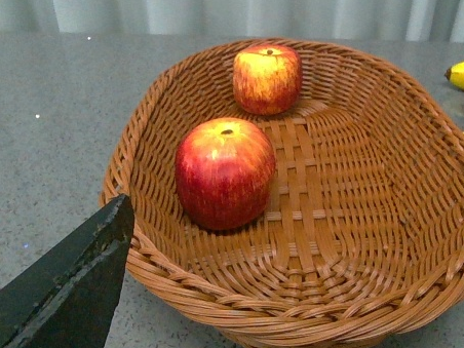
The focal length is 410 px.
[request] Find the gripped apple at (226, 155) in the image. Is the wicker basket at (356, 257) to the right or left of it?
[reply] right
[request] Determine whether a 18 centimetres forward translation of the gripper moves the fingertips beyond the point level with the wicker basket at (356, 257).
[reply] yes
[request] Image-space vertical direction needed to move the wicker basket at (356, 257) onto the gripped apple at (226, 155): up or down?
[reply] up
